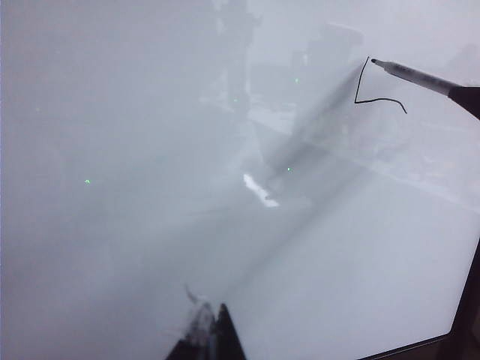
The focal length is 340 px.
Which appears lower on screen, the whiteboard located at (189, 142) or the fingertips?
the fingertips

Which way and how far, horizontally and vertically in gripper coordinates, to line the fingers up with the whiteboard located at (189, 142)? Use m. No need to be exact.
0.05 m left, 0.06 m down

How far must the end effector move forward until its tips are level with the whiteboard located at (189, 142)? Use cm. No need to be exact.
27 cm

